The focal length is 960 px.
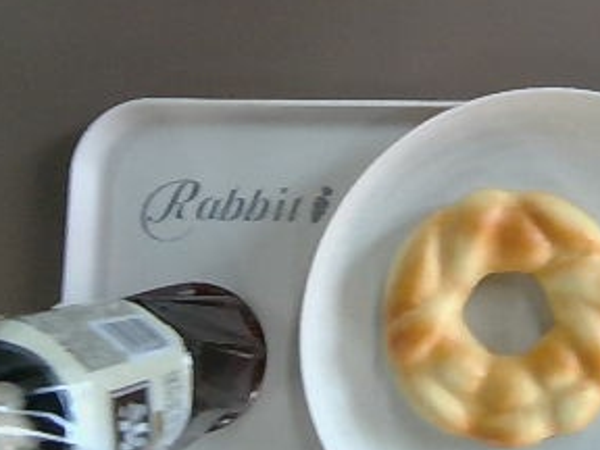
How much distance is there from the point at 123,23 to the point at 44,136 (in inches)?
2.51

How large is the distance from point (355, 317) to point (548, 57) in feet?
0.460

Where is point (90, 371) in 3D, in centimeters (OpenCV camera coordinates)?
(-6.2, 4.4, 30.2)

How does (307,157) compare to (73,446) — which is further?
(307,157)

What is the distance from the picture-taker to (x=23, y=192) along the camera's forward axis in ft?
1.528

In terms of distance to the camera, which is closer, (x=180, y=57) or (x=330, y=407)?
(x=330, y=407)

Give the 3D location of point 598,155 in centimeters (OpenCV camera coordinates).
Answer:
(12.4, -2.9, 38.9)

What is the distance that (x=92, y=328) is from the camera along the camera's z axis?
0.322 m

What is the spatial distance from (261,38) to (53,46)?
0.100 meters

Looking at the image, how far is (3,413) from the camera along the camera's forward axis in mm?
277

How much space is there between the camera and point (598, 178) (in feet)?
1.283

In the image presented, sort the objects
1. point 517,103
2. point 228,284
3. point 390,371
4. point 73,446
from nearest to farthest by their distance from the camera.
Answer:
1. point 73,446
2. point 517,103
3. point 390,371
4. point 228,284

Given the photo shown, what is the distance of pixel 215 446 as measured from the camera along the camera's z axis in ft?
1.450

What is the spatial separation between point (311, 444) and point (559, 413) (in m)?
0.114

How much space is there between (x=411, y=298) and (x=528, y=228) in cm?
5.6

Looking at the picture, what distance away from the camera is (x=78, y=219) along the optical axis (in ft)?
1.481

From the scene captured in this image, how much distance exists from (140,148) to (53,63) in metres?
0.061

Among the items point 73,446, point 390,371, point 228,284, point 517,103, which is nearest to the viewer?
point 73,446

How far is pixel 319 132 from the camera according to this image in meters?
0.431

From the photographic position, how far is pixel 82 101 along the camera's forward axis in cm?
46.0

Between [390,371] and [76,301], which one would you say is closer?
[390,371]

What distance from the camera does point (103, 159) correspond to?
1.480 feet

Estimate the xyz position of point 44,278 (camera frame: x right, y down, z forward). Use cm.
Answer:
(-11.6, 2.4, 46.3)
